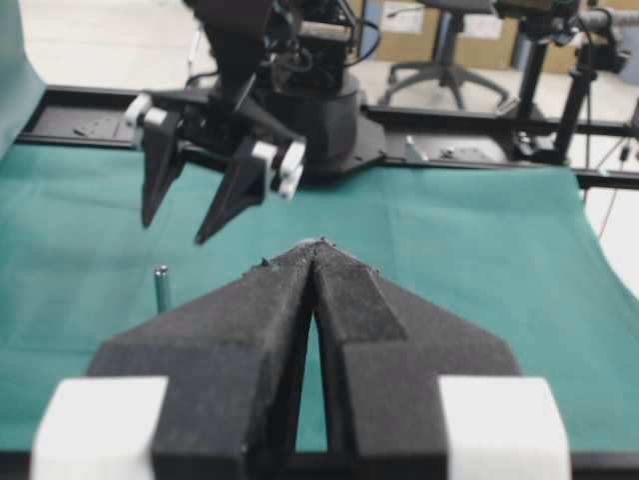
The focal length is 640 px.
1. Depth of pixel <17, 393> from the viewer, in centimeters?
45.5 cm
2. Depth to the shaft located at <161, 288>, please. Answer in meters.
0.459 m
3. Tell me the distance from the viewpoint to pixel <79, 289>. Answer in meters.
0.554 m
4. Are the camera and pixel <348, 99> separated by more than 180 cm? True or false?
false
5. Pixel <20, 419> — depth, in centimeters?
43.6 cm
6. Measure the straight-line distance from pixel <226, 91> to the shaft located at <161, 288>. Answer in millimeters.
151 mm
